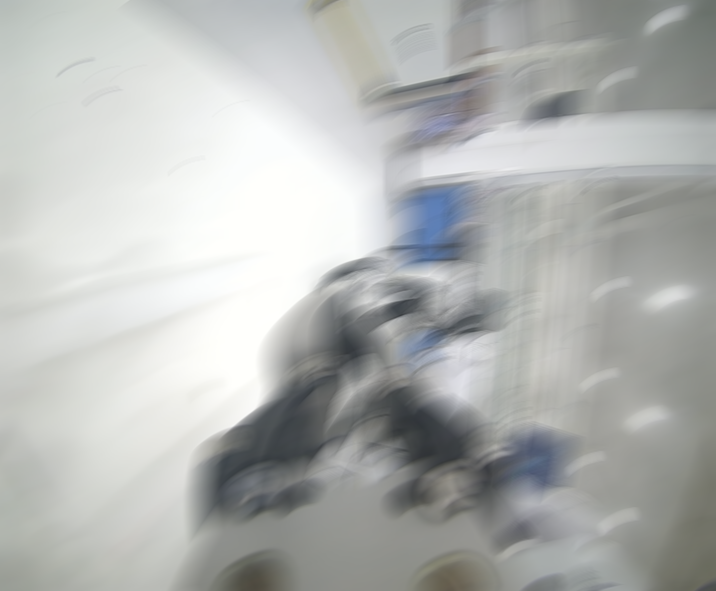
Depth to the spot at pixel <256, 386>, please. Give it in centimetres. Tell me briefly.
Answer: I'd say 32.9cm.
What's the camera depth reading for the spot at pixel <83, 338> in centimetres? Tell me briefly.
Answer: Depth: 16.8cm.
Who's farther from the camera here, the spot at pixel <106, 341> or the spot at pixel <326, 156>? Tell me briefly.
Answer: The spot at pixel <326, 156> sits farther back.
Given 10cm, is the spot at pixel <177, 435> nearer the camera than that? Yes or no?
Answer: No
